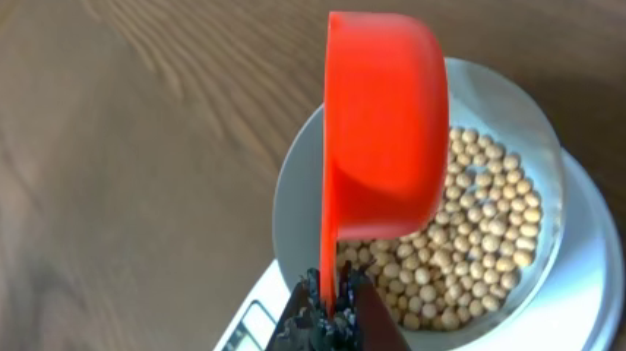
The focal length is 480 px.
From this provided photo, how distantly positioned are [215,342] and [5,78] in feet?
1.803

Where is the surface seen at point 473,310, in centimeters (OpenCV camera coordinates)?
(6.5, 5.5, 19.5)

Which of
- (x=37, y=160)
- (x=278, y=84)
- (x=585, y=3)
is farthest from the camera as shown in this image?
(x=37, y=160)

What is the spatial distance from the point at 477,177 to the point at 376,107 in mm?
129

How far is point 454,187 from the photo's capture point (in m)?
0.214

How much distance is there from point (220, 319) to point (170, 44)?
27.4 centimetres

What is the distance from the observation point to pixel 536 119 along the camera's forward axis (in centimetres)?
16.5

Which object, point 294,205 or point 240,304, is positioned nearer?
point 294,205

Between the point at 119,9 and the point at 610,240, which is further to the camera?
the point at 119,9

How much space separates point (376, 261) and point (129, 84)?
1.183 feet

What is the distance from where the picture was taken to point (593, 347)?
18.8 cm

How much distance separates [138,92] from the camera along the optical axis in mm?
461

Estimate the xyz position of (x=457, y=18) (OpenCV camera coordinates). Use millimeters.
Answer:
(92, -101, 296)

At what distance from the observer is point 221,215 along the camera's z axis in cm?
35.0

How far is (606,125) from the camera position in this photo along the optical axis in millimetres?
231

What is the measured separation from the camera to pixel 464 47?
28.6 centimetres

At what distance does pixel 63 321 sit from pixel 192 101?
0.708 feet

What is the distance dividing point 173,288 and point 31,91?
394 millimetres

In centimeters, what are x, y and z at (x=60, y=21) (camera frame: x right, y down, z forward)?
(-33.2, -20.3, 61.4)

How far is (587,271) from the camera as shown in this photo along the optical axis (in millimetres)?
184

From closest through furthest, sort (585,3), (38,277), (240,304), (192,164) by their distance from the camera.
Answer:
(585,3) → (240,304) → (192,164) → (38,277)

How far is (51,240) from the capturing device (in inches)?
18.11

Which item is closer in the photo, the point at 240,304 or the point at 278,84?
the point at 240,304
